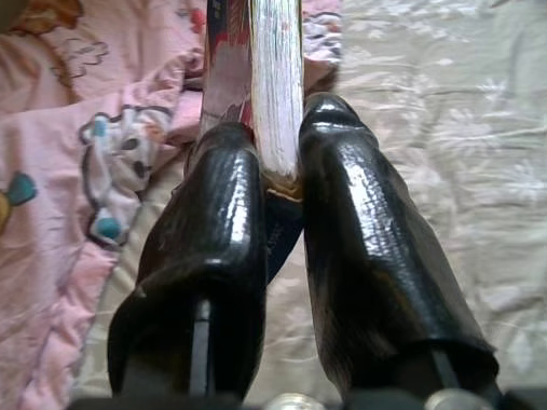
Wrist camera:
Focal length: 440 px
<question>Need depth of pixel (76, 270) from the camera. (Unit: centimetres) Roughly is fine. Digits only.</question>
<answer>46</answer>
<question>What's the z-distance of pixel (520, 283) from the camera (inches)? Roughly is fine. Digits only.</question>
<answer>18</answer>
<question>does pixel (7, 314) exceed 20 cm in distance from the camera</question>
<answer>yes</answer>
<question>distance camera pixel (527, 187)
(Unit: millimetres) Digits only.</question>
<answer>523</answer>
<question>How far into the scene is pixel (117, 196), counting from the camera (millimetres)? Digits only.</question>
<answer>510</answer>
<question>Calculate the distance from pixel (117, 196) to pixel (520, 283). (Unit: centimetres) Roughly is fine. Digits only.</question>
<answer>45</answer>
